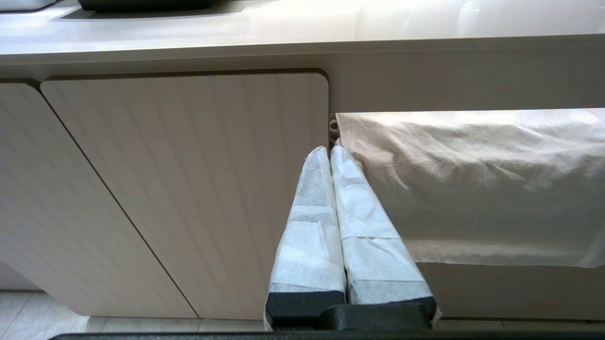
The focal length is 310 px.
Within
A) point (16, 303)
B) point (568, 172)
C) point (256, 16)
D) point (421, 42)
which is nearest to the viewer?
point (421, 42)

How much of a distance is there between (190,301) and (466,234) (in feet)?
2.540

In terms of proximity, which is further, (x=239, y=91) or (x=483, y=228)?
(x=483, y=228)

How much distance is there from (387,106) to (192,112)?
0.926 feet

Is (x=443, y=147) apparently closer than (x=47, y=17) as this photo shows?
No

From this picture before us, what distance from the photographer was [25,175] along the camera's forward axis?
0.557m

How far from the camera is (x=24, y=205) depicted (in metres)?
0.624

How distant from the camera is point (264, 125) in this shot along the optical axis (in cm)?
45.3

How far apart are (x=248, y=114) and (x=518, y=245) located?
68.1 cm

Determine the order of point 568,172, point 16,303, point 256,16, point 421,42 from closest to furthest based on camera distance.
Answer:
point 421,42, point 256,16, point 568,172, point 16,303

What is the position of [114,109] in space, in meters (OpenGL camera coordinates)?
(-0.276, 0.093, -0.443)

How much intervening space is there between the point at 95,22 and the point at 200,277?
59.6 cm

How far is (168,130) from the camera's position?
0.464 metres

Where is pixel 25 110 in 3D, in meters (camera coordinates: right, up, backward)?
(-0.416, 0.095, -0.454)

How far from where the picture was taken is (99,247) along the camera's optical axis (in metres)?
0.719

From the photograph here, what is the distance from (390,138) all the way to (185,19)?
47.4 cm

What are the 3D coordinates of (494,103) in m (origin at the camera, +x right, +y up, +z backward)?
(0.269, 0.100, -0.433)

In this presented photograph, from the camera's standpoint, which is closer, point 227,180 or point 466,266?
point 227,180

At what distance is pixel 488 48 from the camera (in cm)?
37.5

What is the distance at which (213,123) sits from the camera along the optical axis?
0.454m

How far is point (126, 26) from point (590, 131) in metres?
0.935

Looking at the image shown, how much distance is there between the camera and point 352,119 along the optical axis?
0.744 meters

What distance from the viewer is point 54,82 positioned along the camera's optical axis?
419 millimetres
